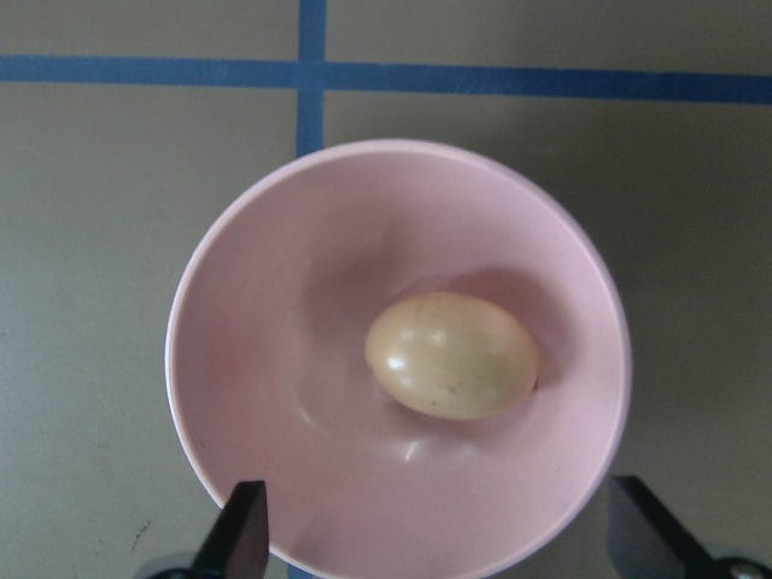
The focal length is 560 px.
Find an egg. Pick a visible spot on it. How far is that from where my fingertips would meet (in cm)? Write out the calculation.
Where the fingertips would meet: pixel (432, 491), depth ≈ 16.0 cm
Egg: pixel (451, 355), depth ≈ 17.8 cm
Ahead = object depth − fingertip depth = 17.8 − 16.0 = 1.8 cm
Right of the fingertips ≈ 0.7 cm
Down from the fingertips ≈ -3.7 cm
Straight-line distance = √(ahead² + right² + down²) = √(1.8² + 0.7² + (-3.7)²) = 4.2 cm
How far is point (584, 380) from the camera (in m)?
0.177
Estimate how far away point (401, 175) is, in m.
0.169
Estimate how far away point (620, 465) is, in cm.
21.8
